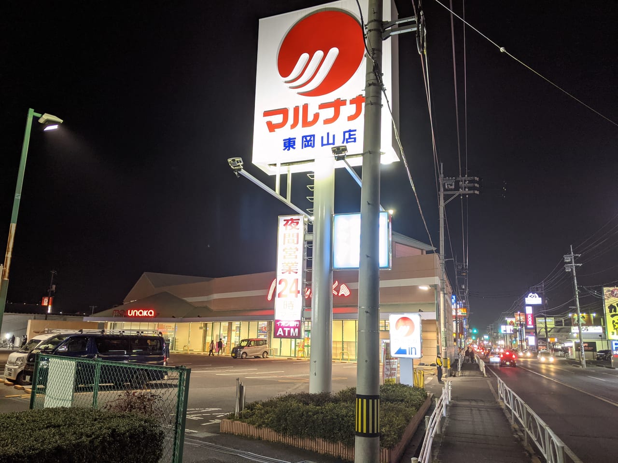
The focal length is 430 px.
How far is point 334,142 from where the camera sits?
12.9 m

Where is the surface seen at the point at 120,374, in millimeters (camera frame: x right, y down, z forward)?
(-6587, 5018, 15070)

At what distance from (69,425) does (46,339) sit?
16263 mm

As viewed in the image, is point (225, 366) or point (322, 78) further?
point (225, 366)

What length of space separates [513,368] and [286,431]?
135 feet

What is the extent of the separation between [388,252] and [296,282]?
9.86 feet

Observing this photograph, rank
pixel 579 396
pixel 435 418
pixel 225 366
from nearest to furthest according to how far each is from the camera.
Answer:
pixel 435 418, pixel 579 396, pixel 225 366

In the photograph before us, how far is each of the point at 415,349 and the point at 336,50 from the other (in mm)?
10980

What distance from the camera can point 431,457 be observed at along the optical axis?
8258mm

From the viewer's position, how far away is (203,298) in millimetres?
53844

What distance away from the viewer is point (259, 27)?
15055 millimetres

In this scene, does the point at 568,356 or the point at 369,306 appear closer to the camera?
the point at 369,306

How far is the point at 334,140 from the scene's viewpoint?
12.9m

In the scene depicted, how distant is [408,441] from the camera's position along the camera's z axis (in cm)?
922

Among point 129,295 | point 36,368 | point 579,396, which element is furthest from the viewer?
point 129,295

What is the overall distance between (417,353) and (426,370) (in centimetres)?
1794

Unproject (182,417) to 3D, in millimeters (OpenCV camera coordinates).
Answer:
(-1509, 2216, 5137)

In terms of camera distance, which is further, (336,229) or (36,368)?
(336,229)

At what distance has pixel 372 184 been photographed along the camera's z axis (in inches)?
252

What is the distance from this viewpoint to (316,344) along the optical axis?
12055mm

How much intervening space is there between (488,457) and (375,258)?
17.3 ft

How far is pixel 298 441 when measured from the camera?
838cm

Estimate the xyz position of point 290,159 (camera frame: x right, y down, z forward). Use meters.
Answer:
(-0.57, -2.26, 13.61)
